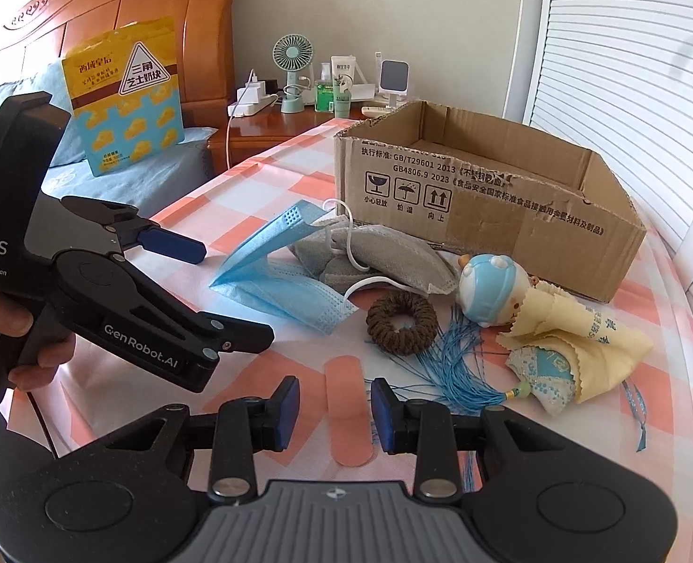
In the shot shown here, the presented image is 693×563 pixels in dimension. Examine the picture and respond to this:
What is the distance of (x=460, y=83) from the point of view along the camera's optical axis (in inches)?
35.17

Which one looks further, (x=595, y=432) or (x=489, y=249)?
(x=489, y=249)

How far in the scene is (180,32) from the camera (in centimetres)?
66.9

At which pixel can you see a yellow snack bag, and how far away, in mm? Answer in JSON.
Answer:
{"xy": [127, 99], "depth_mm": 553}

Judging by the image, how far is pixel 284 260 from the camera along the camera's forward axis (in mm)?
248

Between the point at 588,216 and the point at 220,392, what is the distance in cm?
26.3

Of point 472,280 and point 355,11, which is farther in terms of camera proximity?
point 355,11

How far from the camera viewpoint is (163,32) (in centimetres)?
52.2

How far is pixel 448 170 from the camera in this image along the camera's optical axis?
236mm

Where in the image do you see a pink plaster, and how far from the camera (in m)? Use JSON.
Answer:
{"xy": [347, 414], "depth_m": 0.166}

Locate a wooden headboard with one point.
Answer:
(112, 24)

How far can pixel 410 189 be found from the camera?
0.849 feet

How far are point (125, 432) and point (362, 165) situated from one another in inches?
9.62

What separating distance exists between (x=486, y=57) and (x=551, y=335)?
39.28 inches

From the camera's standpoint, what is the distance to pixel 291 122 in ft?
2.429

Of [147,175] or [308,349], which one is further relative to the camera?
[147,175]

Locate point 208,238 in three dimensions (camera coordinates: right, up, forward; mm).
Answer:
(-120, 39, 289)

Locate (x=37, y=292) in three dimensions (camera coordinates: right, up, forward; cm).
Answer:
(-13.1, -0.2, 10.6)

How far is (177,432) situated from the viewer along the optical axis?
0.069m
